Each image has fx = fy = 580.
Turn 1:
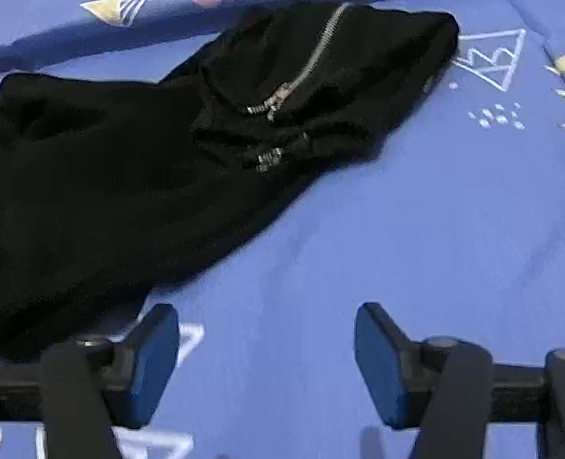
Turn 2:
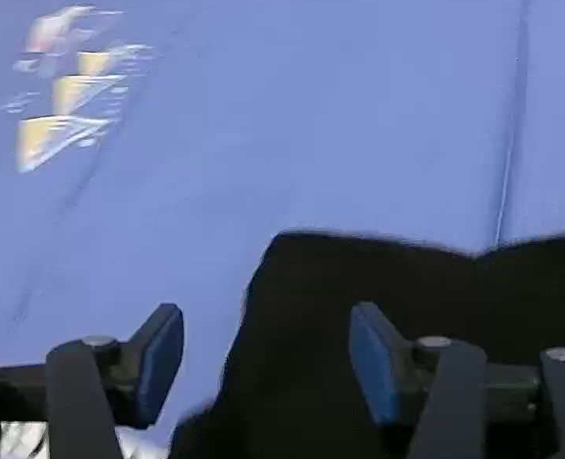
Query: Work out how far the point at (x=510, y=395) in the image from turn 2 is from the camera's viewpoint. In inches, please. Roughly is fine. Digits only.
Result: 3
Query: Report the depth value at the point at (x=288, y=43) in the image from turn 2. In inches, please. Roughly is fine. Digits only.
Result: 14
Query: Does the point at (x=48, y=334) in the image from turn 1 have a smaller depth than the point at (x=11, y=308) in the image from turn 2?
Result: yep
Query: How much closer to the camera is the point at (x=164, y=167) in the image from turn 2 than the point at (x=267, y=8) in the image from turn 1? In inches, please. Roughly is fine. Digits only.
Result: 7
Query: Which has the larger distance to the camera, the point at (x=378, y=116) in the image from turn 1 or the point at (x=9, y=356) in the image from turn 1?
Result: point at (x=378, y=116) in the image from turn 1
